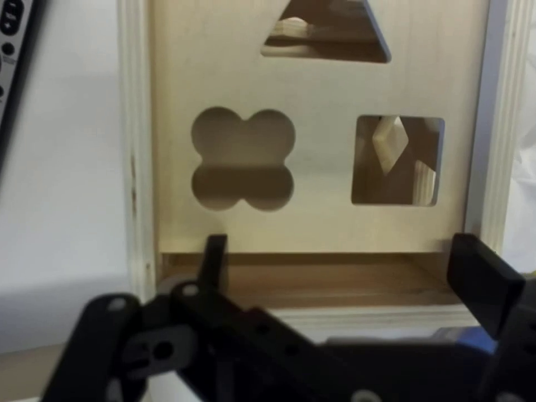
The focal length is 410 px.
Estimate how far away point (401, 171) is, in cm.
17.3
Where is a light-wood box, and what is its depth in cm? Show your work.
Position in the image: (266, 95)
Endpoints: (127, 164), (511, 164)
Apparent size = 511 − 127 = 384 px
True size ≈ 14.0 cm
Depth = focal length × true size / apparent size = 410 × 14.0 / 384 = 14.9 cm
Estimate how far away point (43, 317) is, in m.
0.278
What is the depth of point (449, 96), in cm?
15.2
